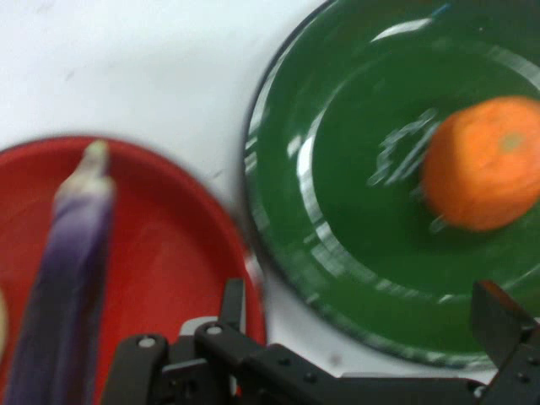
(1) So how far is the point at (229, 144) from the point at (62, 276)? Use mm.
Solution: 122mm
(2) The point at (62, 276) vs the point at (229, 144), which is nearer the lens?
Solution: The point at (62, 276)
(3) What's the straight distance from the point at (377, 76) over to the point at (267, 373)? Use mm.
Solution: 238mm
(4) So how far away from us is the point at (355, 134) in this picture? Use mm.
Solution: 302mm
(5) Quick one: the point at (510, 241) or the point at (267, 373), which is farther out from the camera?
Solution: The point at (510, 241)
(6) How far off is the point at (377, 76) from whoever took this picture? Use mm.
Solution: 308mm
